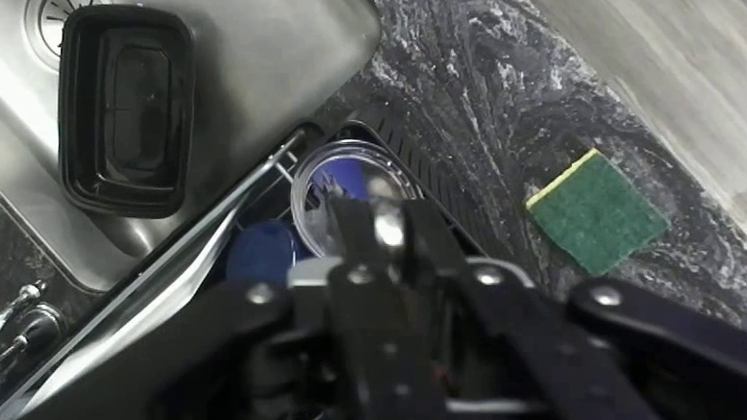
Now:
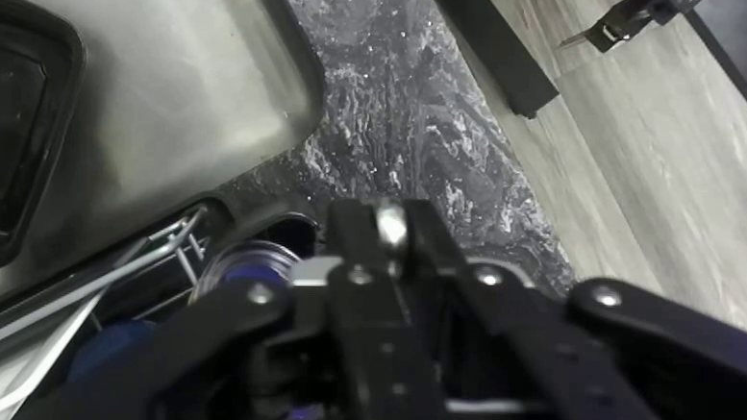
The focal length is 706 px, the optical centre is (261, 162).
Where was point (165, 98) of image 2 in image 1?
[264, 50]
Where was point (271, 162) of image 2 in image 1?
[349, 83]
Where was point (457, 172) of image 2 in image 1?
[503, 51]
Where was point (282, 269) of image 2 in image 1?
[352, 163]
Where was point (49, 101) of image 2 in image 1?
[176, 78]
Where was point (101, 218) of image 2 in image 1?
[239, 156]
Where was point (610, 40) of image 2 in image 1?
out of view
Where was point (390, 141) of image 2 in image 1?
[441, 41]
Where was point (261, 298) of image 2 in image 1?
on the gripper
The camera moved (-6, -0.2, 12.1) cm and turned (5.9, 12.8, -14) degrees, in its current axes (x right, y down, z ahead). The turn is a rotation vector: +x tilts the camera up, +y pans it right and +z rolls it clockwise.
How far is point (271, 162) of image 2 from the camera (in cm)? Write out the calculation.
In image 1: (349, 83)
Lens distortion: small
Without the rotation = (349, 83) rotated by (-5.9, -12.8, 14) degrees = (199, 160)
Parallax in x = 199 - 271 = -72 px
Pixels from centre = 199 - 261 = -62 px
Depth = (focal length * move right - pixels from centre * move ahead) / parallax = (706 * (-6) - (-62) * 12.1) / (-72) = (-4236 - (-750.2)) / (-72) = -3485.8 / (-72) = 48.4 cm
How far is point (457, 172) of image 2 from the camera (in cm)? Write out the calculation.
In image 1: (503, 51)
Lens distortion: small
Without the rotation = (503, 51) rotated by (-5.9, -12.8, 14) degrees = (347, 167)
Parallax in x = 347 - 457 = -110 px
Pixels from centre = 347 - 261 = 86 px
Depth = (focal length * move right - pixels from centre * move ahead) / parallax = (706 * (-6) - 86 * 12.1) / (-110) = (-4236 - 1040.6) / (-110) = -5276.6 / (-110) = 48.0 cm
